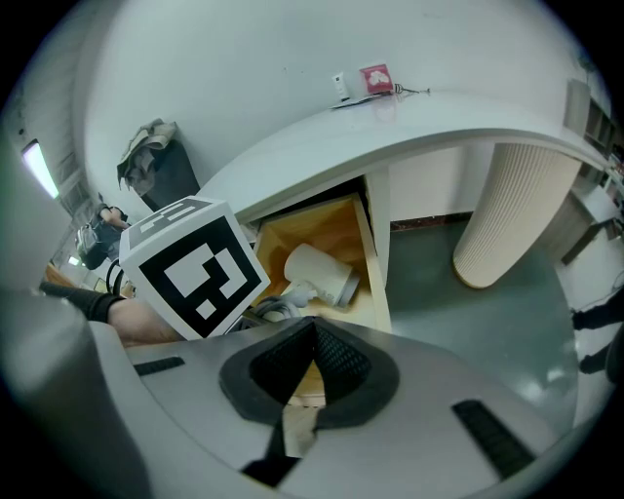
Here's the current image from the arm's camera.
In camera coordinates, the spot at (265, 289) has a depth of 27.4 centimetres.
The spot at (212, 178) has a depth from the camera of 36.0 centimetres.
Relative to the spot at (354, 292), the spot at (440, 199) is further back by 39.0 centimetres.
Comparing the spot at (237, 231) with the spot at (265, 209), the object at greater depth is the spot at (265, 209).
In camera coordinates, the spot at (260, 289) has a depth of 9.5 centimetres.
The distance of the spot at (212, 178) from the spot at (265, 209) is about 39.8 centimetres.
